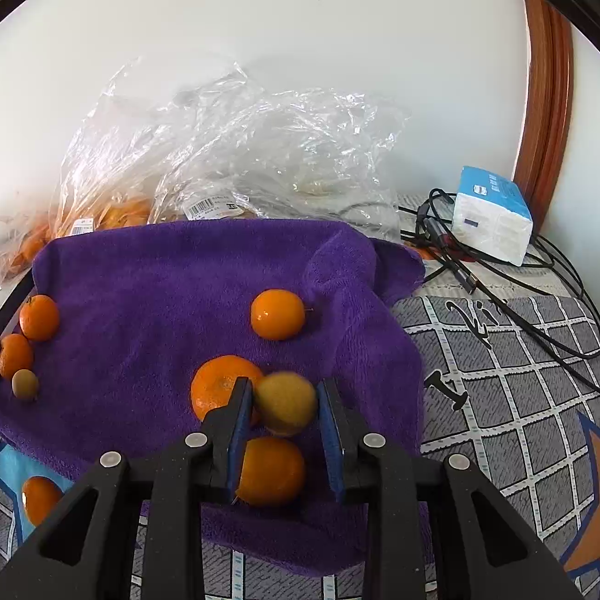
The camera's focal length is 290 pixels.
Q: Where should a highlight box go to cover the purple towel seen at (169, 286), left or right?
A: left
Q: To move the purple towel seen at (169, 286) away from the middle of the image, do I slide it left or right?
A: left
